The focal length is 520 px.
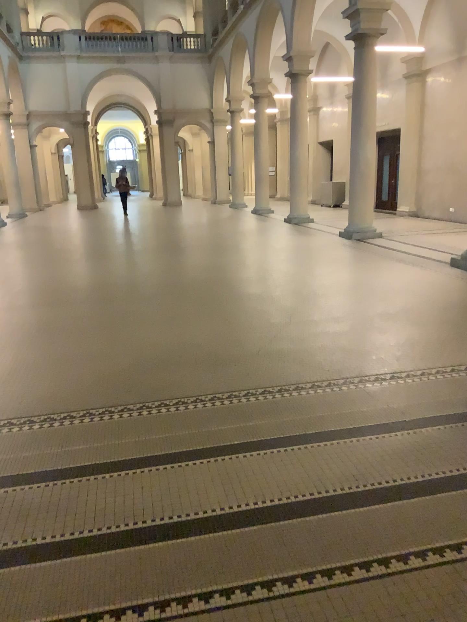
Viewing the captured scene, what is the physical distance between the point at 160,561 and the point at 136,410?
1.45 m

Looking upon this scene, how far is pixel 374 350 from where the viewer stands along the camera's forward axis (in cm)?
441

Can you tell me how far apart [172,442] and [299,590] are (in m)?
1.28

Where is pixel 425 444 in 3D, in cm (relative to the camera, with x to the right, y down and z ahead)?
(108, 79, 289)

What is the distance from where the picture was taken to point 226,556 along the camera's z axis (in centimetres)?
212

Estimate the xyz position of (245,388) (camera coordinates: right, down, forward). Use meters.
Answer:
(0.10, 0.62, 3.76)

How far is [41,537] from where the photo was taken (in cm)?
226

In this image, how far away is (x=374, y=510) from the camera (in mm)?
2367

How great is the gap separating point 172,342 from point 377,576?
3041 millimetres

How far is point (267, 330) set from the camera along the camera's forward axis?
4.97 metres

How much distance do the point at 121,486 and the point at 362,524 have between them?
3.89 feet

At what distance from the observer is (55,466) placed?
2816 mm

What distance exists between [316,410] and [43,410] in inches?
72.1

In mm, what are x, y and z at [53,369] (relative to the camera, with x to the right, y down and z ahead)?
(-1453, 530, 4199)

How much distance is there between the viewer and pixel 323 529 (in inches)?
88.8

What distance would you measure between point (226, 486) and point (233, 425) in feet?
2.14

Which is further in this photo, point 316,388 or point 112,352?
point 112,352

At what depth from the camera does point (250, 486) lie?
258 centimetres

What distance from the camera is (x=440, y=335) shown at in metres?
4.68
